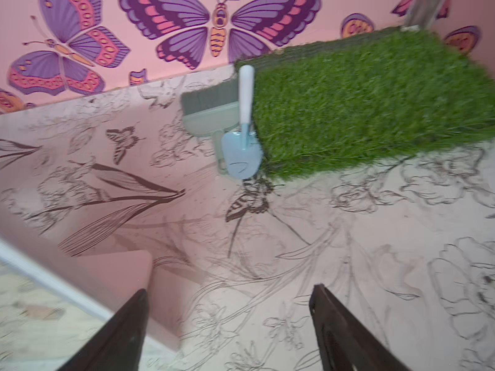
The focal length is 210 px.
From this vantage point, how far off is the small blue trowel at [240, 146]?
Around 32.6 centimeters.
Need the left-right offset of the small blue trowel at [240, 146] wrt the fingertips.
Roughly 1.3 centimeters to the right.
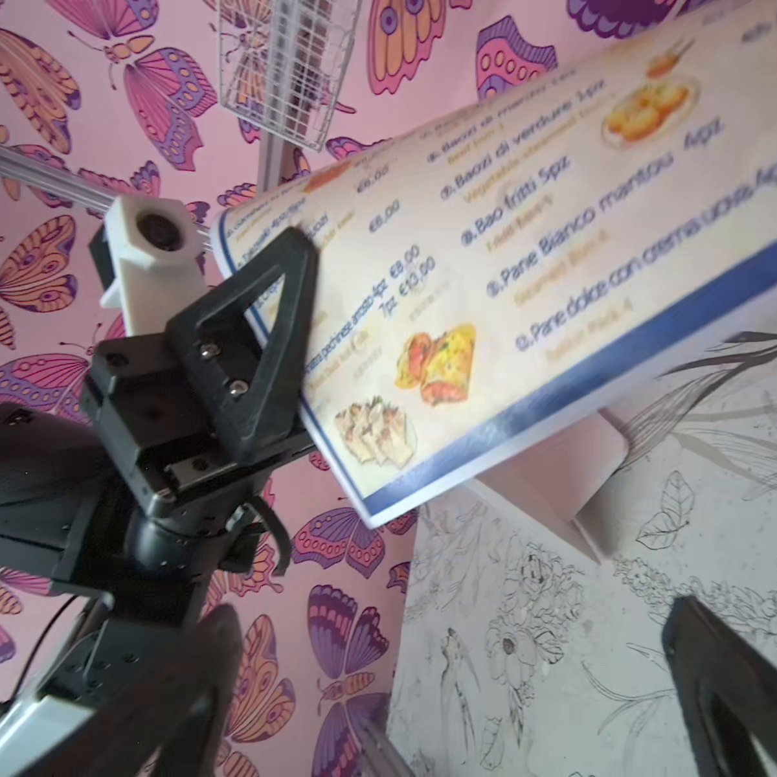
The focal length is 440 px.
From this vantage point, how far off is the menu at [571, 225]?
Around 13.3 centimeters.
Need the left-right offset of the menu at [571, 225] wrt the fingertips.
Roughly 3.4 centimeters to the right.
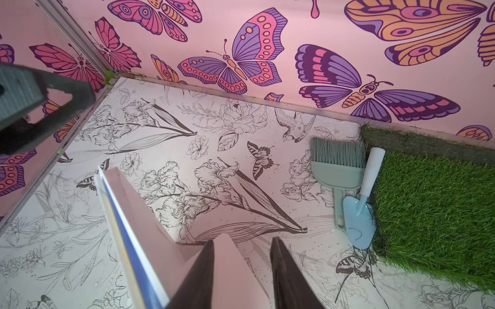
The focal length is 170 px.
From this vantage point, how far off is the small blue trowel at [358, 210]?
Around 35.5 centimeters.
Need the left-right offset of the small blue trowel at [358, 210] wrt the fingertips.
Roughly 23.3 centimeters to the right.
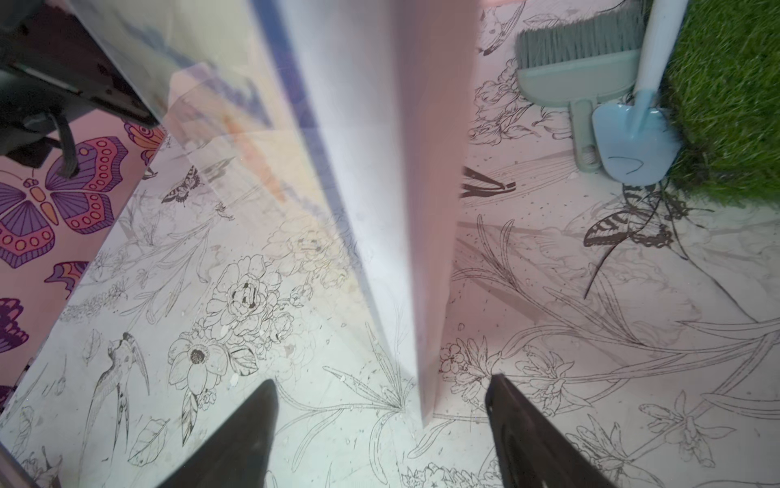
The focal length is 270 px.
From this vantage point, how far off is the grey-green brush at [578, 62]?
Around 29.9 centimeters.
Need the left-right offset of the grey-green brush at [578, 62] wrt the fingertips.
Roughly 21.0 centimeters to the right.
